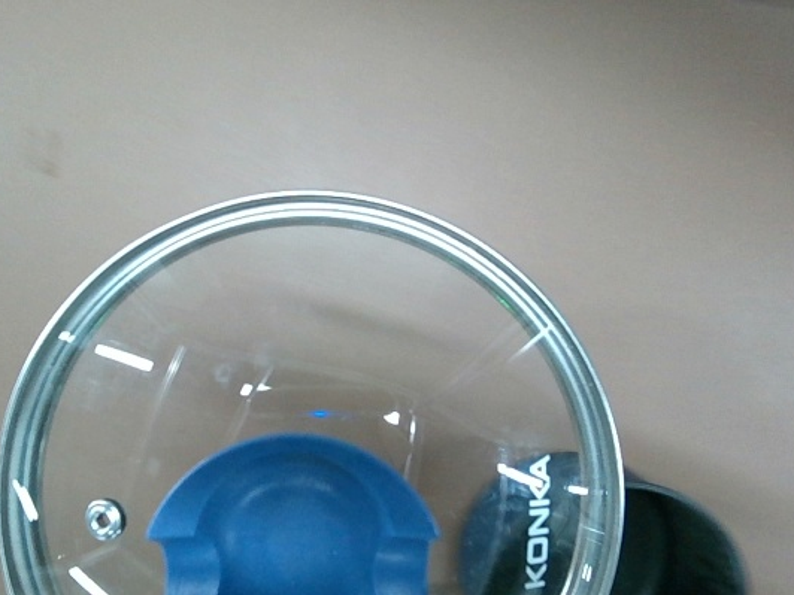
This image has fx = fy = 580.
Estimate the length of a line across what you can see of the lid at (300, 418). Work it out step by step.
Real size ≈ 17.1 cm
Endpoints: (6, 414), (610, 423)
Size in the image = √((610 - 6)² + (423 - 414)²) = 604 px
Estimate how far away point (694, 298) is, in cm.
41.0
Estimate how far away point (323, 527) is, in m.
0.116
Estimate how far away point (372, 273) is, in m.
0.386
